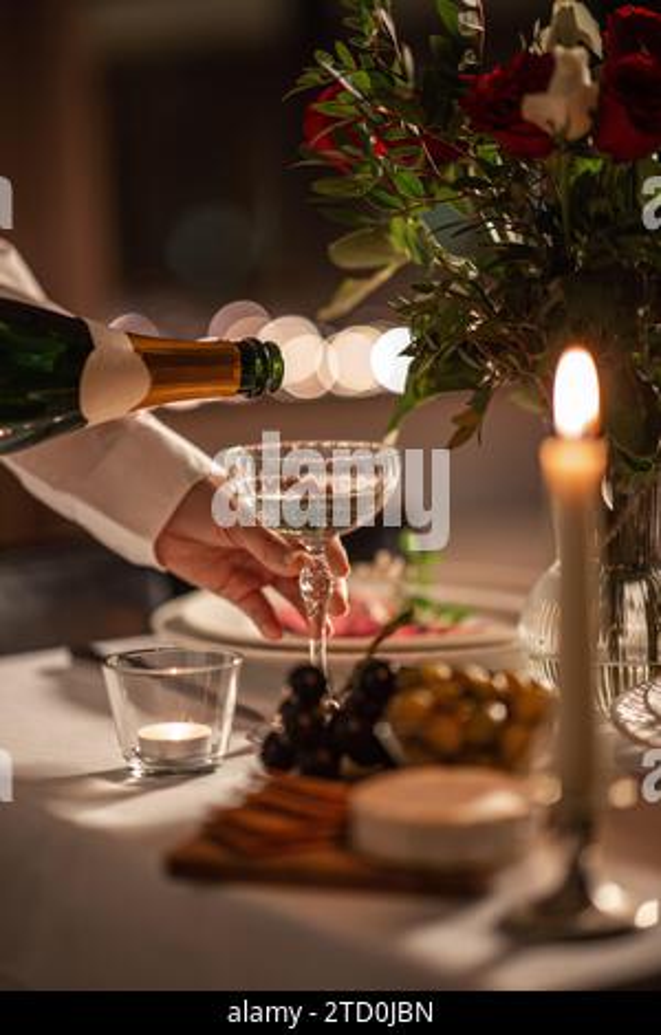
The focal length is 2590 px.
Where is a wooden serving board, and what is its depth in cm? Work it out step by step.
Pixel: (300, 846)
Edge pixels: (175, 848), (490, 877)
Apparent span = √((490 - 175)² + (877 - 848)²) = 316 px
True span ≈ 14.7 cm
Distance from the camera = focal length · true span / apparent span = 2590 · 14.7 / 316 = 120.5 cm
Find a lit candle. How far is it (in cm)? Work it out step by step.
Pixel: (578, 573)
Edge pixels: (573, 349), (578, 820)
Apparent span = √((578 - 573)² + (820 - 349)²) = 471 px
True span ≈ 20.6 cm
Distance from the camera = focal length · true span / apparent span = 2590 · 20.6 / 471 = 113.3 cm
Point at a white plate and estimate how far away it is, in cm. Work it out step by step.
Pixel: (245, 635)
Edge pixels: (153, 626), (514, 626)
Apparent span = 514 - 153 = 361 px
True span ≈ 25.5 cm
Distance from the camera = focal length · true span / apparent span = 2590 · 25.5 / 361 = 183.0 cm
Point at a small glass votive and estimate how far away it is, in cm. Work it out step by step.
Pixel: (172, 707)
Edge pixels: (124, 754), (232, 652)
Apparent span = √((232 - 124)² + (754 - 652)²) = 149 px
True span ≈ 8.3 cm
Distance from the camera = focal length · true span / apparent span = 2590 · 8.3 / 149 = 144.3 cm
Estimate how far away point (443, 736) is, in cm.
123.9
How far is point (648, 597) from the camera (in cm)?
155.4
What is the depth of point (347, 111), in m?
1.541
